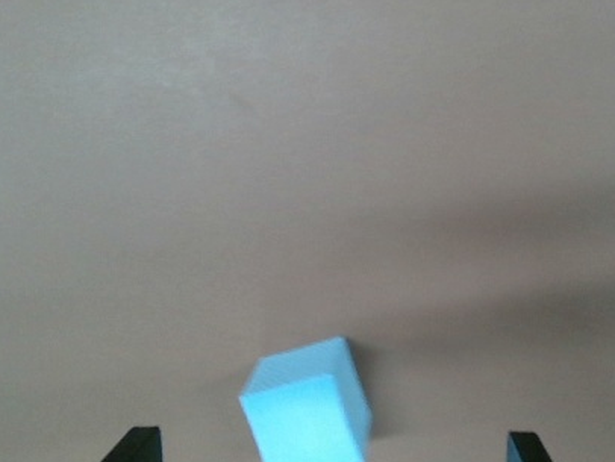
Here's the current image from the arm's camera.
What's the camera's distance to the surface at column 341, row 383?
Answer: Approx. 35.5 centimetres.
What's the camera's distance to the surface at column 153, row 382?
Answer: Approx. 42.5 centimetres.
What's the camera's distance to the blue block @ column 306, row 412?
Answer: Approx. 34.4 centimetres.
What's the camera's distance to the surface at column 220, row 459?
Answer: Approx. 42.9 centimetres.
What's the camera's distance to the surface at column 34, row 118?
Answer: Approx. 40.0 centimetres.
